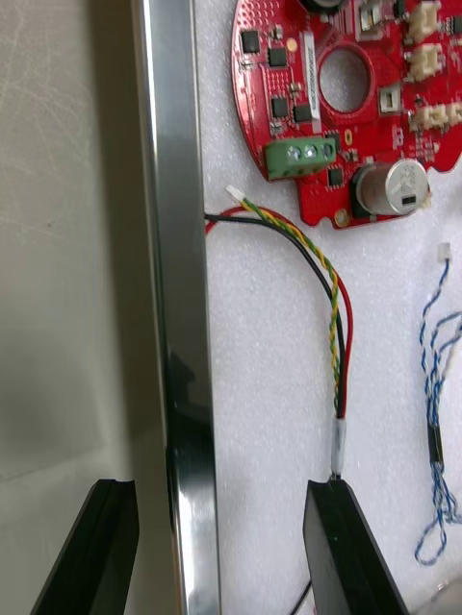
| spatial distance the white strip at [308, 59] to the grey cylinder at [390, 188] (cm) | 4.6 |
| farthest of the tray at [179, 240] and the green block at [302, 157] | green block |
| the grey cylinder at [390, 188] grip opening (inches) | 0.6 |
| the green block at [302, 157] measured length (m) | 0.020 |
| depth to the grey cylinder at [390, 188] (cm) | 11.1 |
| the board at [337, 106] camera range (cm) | 12.1 |
